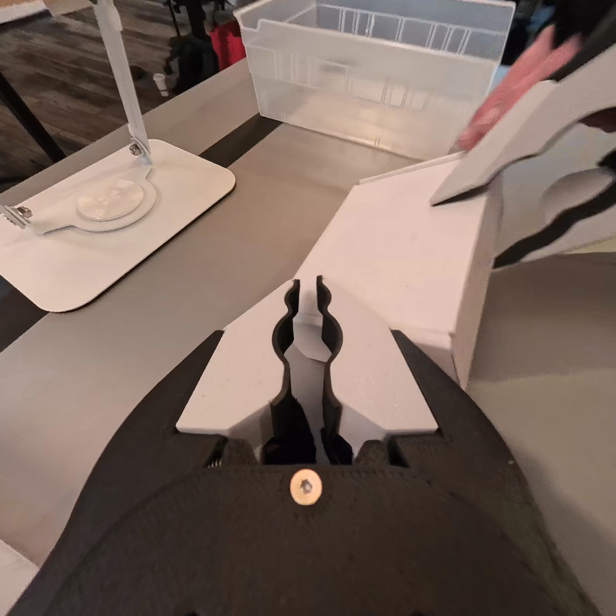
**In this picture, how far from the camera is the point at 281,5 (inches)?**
13.3 in from the camera.

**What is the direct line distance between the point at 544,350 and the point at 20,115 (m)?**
Around 2.054 m.

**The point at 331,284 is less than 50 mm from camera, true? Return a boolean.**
False

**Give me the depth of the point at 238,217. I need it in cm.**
I'd estimate 27.3 cm.

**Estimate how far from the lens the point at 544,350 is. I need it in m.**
The point at 544,350 sits about 0.202 m away.

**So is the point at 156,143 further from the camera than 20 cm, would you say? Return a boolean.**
True

